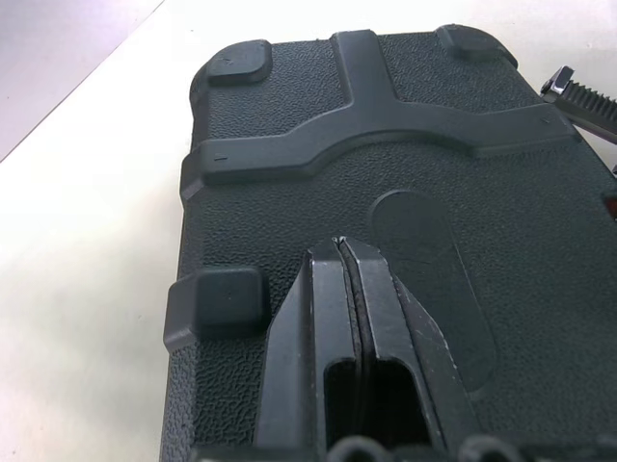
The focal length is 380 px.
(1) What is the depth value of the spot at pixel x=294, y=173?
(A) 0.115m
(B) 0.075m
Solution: (A) 0.115m
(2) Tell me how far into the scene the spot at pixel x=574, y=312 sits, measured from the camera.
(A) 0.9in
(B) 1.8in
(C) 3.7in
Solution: (C) 3.7in
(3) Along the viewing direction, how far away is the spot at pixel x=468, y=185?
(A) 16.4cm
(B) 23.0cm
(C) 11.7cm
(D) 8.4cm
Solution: (C) 11.7cm
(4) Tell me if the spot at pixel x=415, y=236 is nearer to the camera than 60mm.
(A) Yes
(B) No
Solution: (B) No
